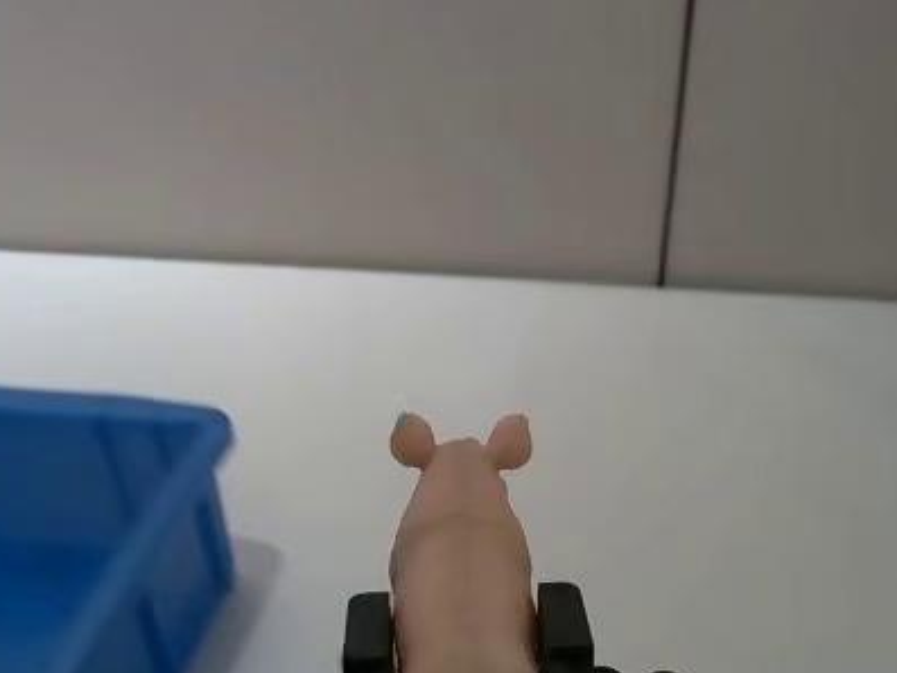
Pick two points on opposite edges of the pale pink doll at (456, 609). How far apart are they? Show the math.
Physical size ≈ 2.6 cm
Endpoints: (394, 609), (534, 609)
Size in pixels = 534 − 394 = 140 px
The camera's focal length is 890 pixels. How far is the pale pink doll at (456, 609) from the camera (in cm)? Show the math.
Distance from the camera = focal length × physical size / size in pixels = 890 × 2.6 / 140 = 16.5 cm
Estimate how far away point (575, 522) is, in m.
0.375
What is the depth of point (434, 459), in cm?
19.6
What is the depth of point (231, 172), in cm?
54.9
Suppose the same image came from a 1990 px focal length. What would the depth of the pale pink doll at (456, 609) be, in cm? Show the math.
Distance from the camera = focal length × physical size / size in pixels = 1990 × 2.6 / 140 = 37.0 cm
